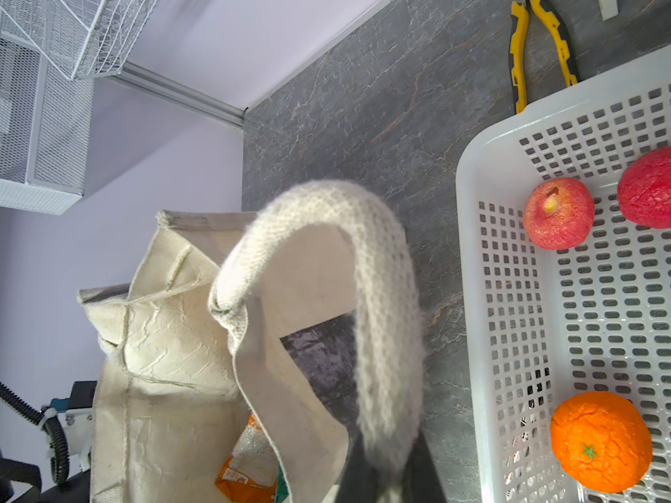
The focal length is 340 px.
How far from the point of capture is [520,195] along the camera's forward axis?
0.29 metres

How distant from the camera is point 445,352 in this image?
0.39 meters

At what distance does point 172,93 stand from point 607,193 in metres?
0.83

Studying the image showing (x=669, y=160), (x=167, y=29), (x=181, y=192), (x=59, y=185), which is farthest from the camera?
(x=181, y=192)

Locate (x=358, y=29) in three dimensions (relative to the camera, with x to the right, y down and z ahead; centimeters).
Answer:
(4.1, -34.0, 56.0)

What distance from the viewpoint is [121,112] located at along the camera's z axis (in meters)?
0.75

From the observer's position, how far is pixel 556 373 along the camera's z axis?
0.28 meters

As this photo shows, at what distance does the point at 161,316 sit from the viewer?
13.34 inches

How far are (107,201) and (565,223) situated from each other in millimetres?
761

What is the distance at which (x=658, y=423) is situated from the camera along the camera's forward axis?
23.1 centimetres

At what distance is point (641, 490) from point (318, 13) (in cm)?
70.4

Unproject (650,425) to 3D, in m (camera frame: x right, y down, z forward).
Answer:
(0.248, 0.129, 0.235)

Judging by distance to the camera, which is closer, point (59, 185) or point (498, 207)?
point (498, 207)

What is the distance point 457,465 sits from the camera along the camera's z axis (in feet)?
1.19

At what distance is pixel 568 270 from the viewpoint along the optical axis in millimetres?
291

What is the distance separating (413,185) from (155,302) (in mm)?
312

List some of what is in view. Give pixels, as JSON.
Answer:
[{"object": "orange packet", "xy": [246, 470]}]

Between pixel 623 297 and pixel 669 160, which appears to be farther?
pixel 623 297
